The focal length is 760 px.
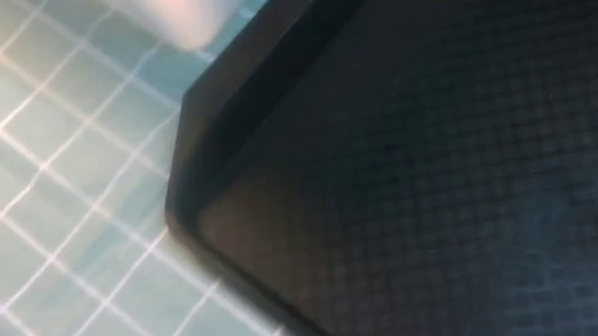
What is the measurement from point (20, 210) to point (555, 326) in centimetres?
32.5

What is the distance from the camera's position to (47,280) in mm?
462

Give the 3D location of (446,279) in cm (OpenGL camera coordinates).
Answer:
(7.9, -6.0, -40.2)

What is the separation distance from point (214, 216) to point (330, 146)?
0.080m

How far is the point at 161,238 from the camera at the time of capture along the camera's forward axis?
45.6 cm

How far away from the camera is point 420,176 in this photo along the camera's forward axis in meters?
0.431

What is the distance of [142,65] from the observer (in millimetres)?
513

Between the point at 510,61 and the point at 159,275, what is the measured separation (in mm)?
241

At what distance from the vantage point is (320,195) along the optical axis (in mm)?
441

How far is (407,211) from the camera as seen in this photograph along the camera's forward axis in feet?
1.391

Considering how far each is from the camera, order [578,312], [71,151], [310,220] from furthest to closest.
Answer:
1. [71,151]
2. [310,220]
3. [578,312]

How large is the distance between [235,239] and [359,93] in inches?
4.54

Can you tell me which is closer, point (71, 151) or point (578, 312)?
point (578, 312)

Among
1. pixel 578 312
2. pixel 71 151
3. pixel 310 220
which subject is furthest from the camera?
pixel 71 151

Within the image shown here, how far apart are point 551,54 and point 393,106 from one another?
98 mm

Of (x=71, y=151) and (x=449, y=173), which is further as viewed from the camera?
(x=71, y=151)

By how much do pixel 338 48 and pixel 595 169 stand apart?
17.3 cm

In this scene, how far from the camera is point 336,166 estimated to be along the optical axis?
447 mm

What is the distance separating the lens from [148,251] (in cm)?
45.5

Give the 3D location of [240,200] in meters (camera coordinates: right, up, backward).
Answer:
(-0.034, -0.019, -0.453)

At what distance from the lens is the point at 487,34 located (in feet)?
1.506

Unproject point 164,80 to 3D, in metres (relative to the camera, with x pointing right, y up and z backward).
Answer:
(-0.086, 0.056, -0.504)

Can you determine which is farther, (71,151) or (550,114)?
(71,151)
